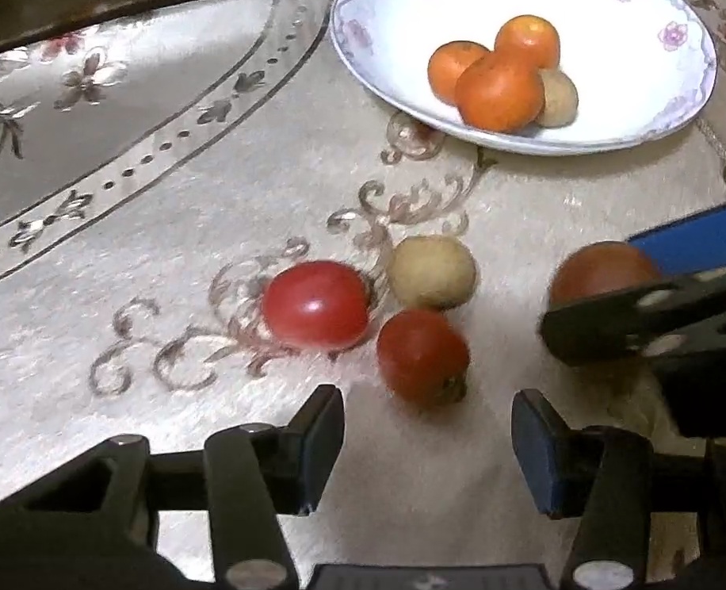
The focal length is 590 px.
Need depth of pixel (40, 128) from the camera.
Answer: 10.3 inches or so.
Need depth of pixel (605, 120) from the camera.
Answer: 9.2 inches or so.
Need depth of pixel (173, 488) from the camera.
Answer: 3.7 inches or so.
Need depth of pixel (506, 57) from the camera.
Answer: 8.0 inches or so.
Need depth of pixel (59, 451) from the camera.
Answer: 6.9 inches or so.
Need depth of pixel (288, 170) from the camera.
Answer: 9.4 inches or so.
